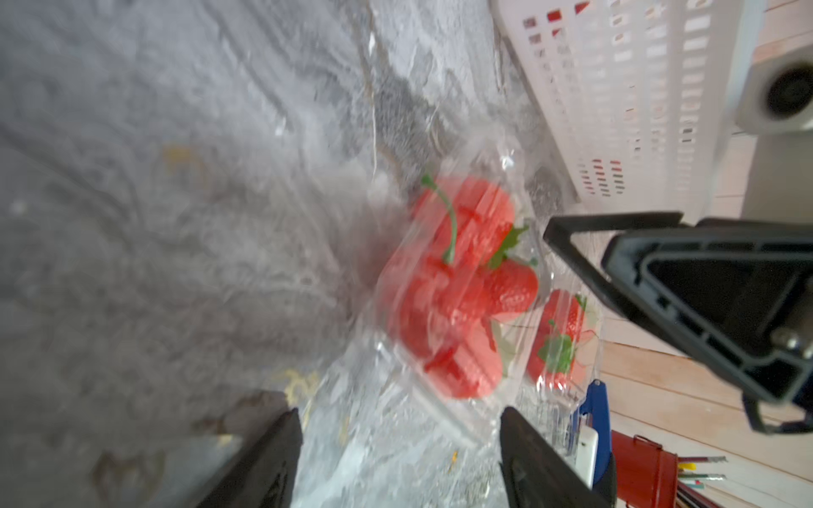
Input: How far are the tips of the gripper jaws from the green stem (meters)? Roughly is fine. Answer in JSON.
Output: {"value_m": 0.10}
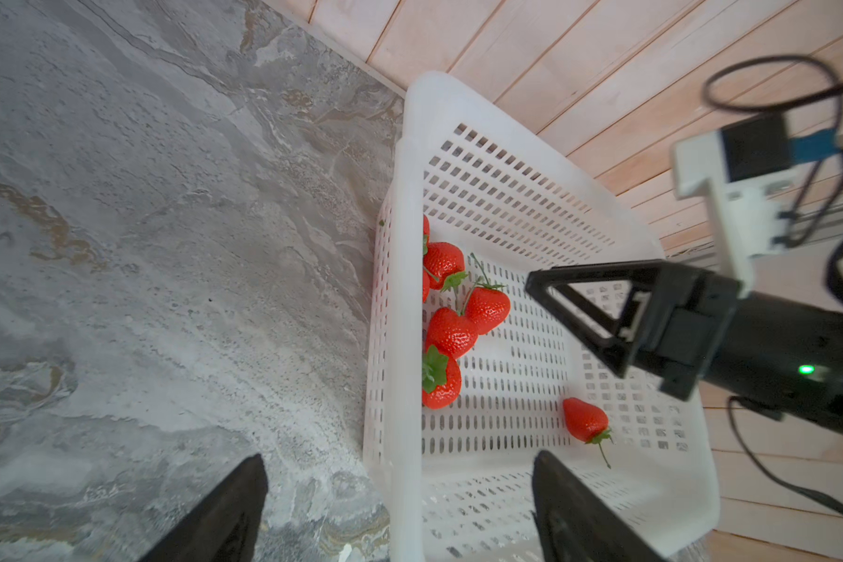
Input: How far are the tips of the gripper jaws from the white basket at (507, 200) (meters)? Roughly is fine. Answer in JSON.
Output: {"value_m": 0.24}
